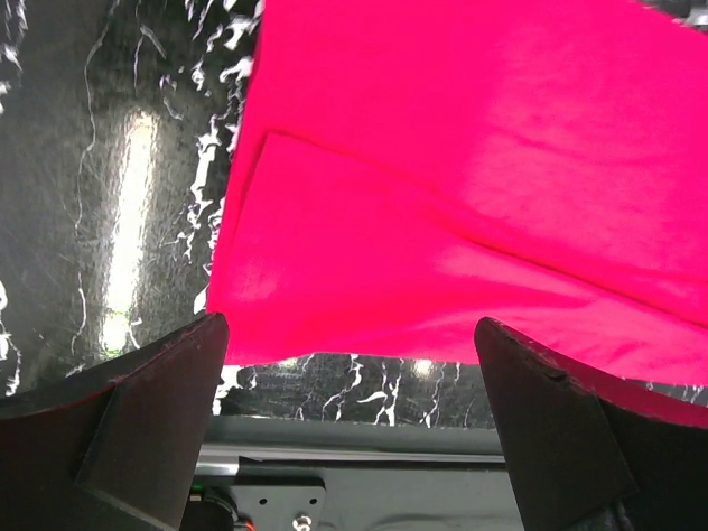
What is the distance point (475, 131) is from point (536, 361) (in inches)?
8.99

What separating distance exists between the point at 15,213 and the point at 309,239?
6.46 inches

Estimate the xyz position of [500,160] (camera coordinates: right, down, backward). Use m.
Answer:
(0.103, -0.074, -0.307)

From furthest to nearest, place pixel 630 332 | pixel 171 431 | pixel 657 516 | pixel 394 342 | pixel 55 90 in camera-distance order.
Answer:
pixel 630 332, pixel 394 342, pixel 55 90, pixel 171 431, pixel 657 516

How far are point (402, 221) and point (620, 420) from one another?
0.233m

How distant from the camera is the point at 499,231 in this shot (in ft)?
1.051

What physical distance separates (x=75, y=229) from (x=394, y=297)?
202 mm

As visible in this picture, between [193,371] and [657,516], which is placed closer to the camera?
[657,516]

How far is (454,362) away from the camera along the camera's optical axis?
0.349 metres

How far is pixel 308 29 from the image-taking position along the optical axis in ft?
0.821

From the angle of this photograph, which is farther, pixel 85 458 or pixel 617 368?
pixel 617 368

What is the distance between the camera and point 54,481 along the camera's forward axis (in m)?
0.066

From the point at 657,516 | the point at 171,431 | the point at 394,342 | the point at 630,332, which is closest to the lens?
the point at 657,516

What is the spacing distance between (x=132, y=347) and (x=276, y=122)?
16.9cm

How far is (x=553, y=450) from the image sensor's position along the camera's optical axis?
3.59 inches

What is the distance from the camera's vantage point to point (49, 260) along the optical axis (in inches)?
9.88

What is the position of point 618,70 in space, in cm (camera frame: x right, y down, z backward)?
(19.0, -14.0, -31.0)

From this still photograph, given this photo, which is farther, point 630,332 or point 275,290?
point 630,332

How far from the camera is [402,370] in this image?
0.340m

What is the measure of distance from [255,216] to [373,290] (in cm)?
9.4

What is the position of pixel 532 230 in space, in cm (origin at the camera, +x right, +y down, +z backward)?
(13.6, -2.7, -33.1)

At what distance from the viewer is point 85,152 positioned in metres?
0.240

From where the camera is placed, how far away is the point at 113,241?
257 millimetres
